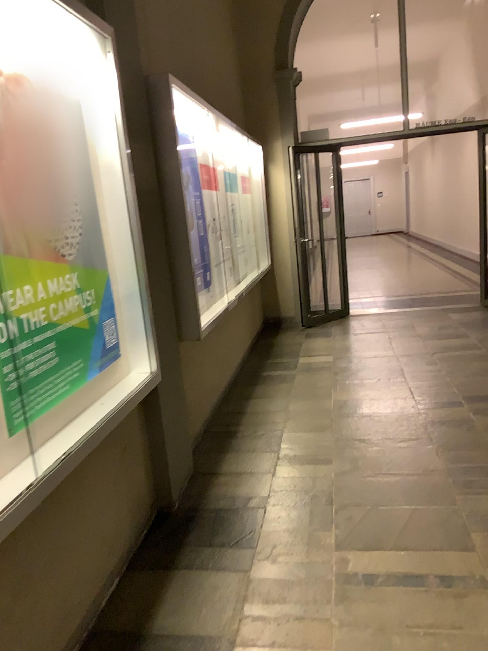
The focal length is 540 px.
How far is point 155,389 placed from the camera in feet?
8.61

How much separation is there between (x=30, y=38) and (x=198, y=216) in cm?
209

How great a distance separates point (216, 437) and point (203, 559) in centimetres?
131

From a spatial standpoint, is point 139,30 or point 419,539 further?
point 139,30

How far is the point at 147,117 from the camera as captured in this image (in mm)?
2705

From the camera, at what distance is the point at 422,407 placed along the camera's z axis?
12.2ft

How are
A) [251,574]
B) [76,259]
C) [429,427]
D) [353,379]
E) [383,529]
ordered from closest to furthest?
[76,259], [251,574], [383,529], [429,427], [353,379]

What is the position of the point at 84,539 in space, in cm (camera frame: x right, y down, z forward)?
(-58, 80, 197)

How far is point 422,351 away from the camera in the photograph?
4926 millimetres

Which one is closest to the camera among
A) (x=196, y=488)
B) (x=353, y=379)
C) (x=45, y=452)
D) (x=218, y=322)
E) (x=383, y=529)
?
(x=45, y=452)

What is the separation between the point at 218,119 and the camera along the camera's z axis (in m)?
4.74

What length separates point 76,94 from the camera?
206cm

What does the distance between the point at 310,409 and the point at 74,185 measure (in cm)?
249

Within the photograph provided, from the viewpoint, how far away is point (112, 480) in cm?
224

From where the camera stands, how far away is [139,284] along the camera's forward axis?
238 cm

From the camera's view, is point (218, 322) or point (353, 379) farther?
point (353, 379)

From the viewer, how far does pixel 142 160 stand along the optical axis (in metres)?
2.58

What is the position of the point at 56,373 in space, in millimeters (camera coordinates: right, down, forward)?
(-625, 185, 1802)

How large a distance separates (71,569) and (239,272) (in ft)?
10.9

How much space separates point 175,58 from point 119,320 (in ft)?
7.18

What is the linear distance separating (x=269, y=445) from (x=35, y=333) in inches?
79.8

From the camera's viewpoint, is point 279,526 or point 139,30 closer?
point 279,526

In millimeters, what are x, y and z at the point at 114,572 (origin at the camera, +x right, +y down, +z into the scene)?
(-526, 1039, 2209)
